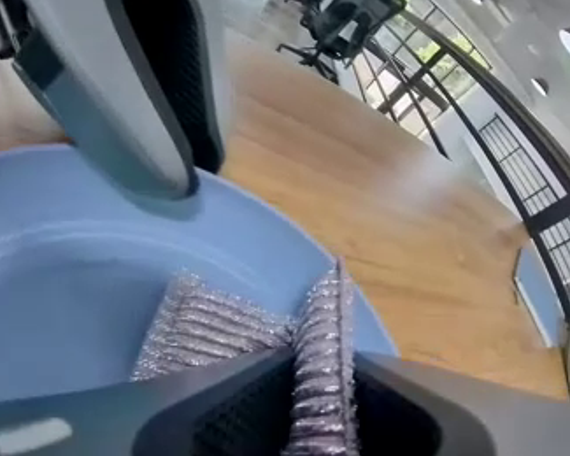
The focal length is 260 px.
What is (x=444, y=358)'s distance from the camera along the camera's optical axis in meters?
0.174

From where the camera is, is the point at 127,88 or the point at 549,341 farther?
the point at 549,341

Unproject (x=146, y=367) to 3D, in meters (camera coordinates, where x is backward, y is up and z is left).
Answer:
(-0.111, -0.065, 0.066)

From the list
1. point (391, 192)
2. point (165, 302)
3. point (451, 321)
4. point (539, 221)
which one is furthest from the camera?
point (539, 221)

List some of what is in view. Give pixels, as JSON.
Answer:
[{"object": "plate", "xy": [20, 281]}, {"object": "scrubber", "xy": [318, 386]}]

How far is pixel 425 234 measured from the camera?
0.828 feet

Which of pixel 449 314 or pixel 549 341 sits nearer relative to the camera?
pixel 449 314

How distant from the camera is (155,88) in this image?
0.262ft

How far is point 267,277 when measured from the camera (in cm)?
12.8

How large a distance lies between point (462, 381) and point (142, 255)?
0.420ft

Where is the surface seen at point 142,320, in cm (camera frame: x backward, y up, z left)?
(-12.0, -4.5, 7.0)

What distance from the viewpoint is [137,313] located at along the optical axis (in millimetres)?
115

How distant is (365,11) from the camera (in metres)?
1.522

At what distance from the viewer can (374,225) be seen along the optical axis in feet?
0.707

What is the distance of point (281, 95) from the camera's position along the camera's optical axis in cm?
25.8

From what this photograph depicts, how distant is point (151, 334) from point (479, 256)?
37.1 cm

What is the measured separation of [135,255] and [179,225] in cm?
2.3

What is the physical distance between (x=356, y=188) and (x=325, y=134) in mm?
69
